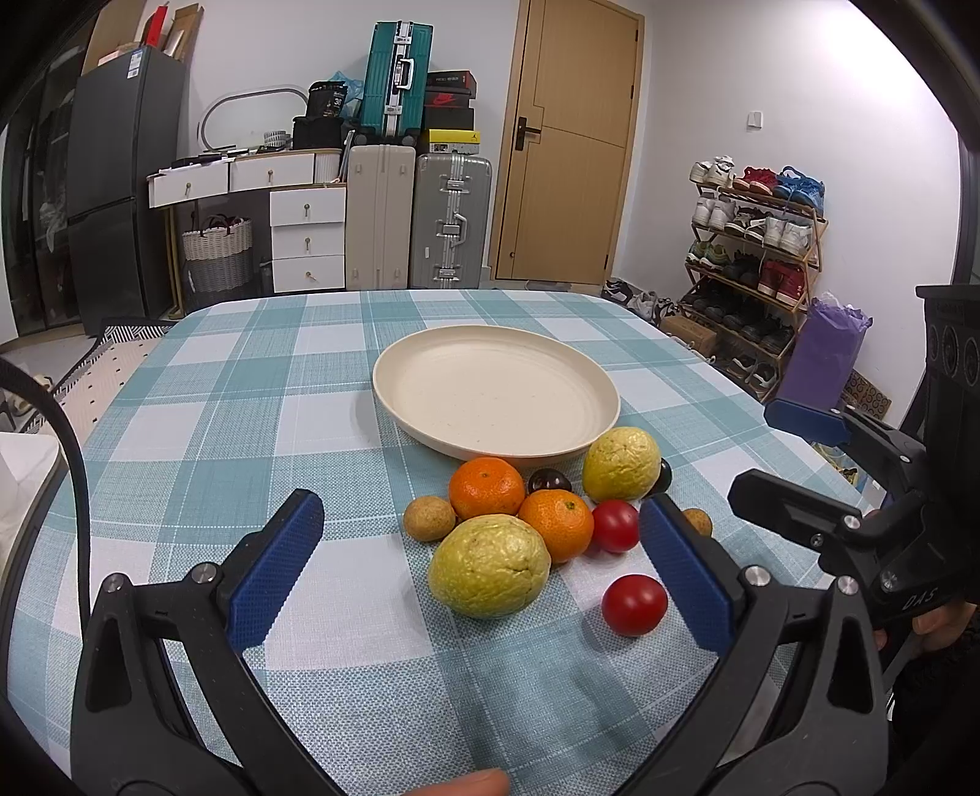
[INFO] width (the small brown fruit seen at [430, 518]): 3 cm
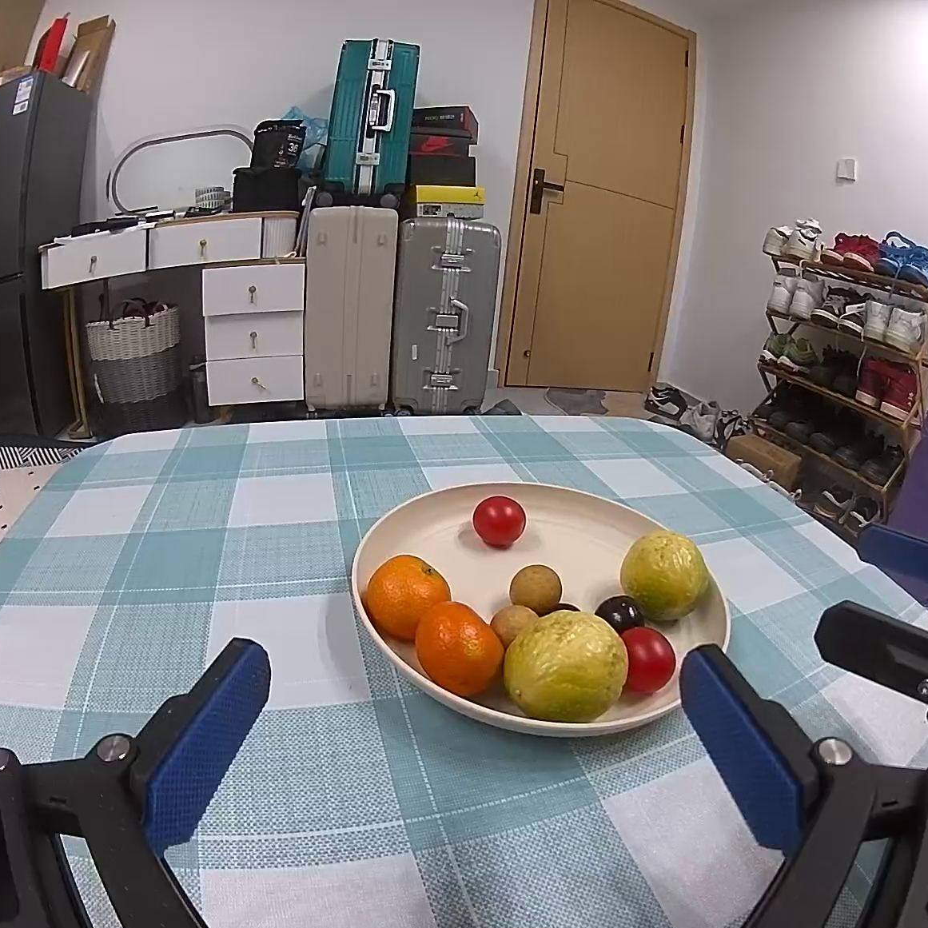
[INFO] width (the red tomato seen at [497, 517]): 4 cm
